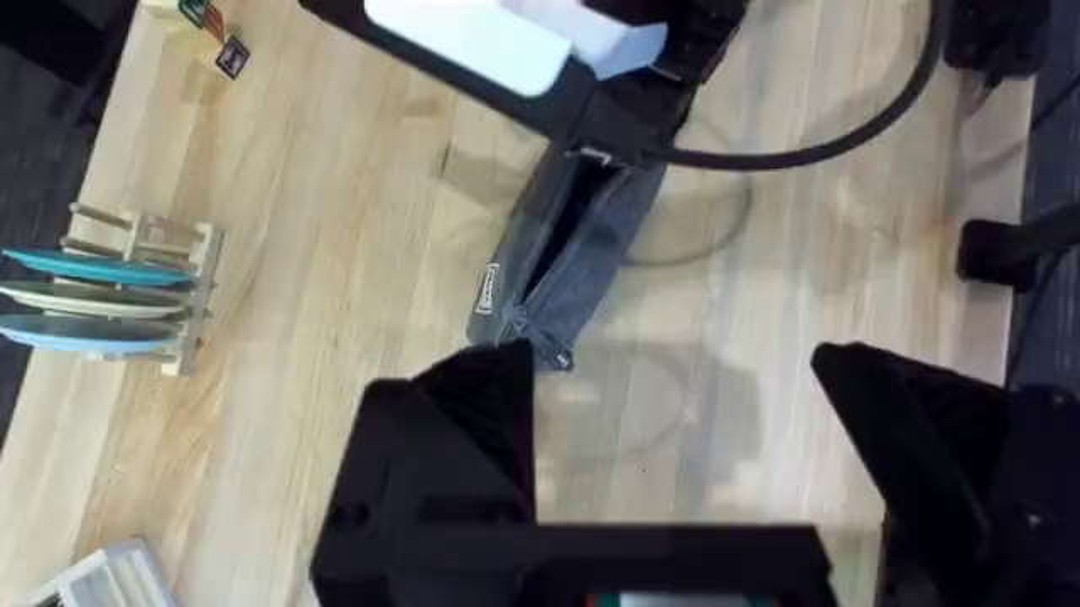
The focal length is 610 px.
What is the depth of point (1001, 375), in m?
0.452
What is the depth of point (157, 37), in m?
0.554
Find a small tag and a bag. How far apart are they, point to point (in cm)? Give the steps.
Small tag: at (485, 304), depth ≈ 44.0 cm
Bag: at (586, 199), depth ≈ 41.8 cm
Gap in the image plane ≈ 10.0 cm
Depth gap = 44.0 - 41.8 = 2.2 cm
Total distance = √(gap in the image plane² + depth gap²) = √(10.0² + 2.2²) = 10.2 cm
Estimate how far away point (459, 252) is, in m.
0.501
